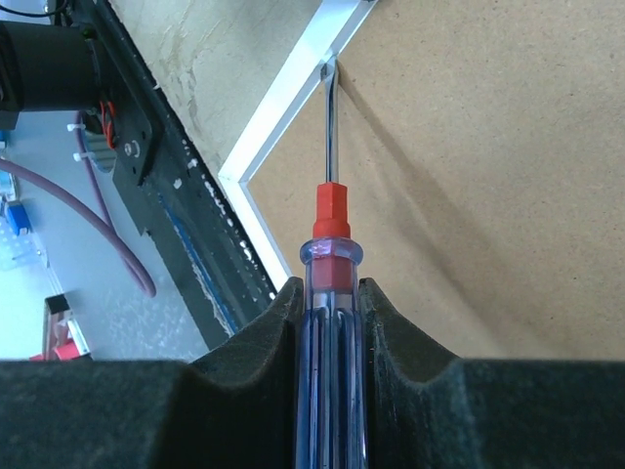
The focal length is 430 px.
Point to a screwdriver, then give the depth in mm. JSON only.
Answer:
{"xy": [330, 294], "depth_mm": 129}

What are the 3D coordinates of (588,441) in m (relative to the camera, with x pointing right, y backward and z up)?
(0.020, -0.029, -0.015)

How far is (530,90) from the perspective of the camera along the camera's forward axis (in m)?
0.121

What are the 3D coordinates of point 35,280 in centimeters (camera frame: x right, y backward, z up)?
(-153.3, -242.3, -25.8)

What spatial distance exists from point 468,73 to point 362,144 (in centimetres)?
5.2

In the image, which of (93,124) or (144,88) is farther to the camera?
(93,124)

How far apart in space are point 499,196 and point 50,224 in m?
0.680

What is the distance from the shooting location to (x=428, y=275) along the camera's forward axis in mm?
164

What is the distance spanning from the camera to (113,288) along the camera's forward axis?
48.8cm

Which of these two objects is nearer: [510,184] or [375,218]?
[510,184]

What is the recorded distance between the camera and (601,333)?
0.399 feet

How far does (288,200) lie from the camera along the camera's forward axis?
21.9 cm

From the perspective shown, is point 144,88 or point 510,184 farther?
point 144,88

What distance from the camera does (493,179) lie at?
0.446 ft

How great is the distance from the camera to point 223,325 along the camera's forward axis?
0.311 m

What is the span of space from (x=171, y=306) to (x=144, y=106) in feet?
0.545

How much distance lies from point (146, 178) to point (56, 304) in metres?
0.454

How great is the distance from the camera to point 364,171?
176 millimetres
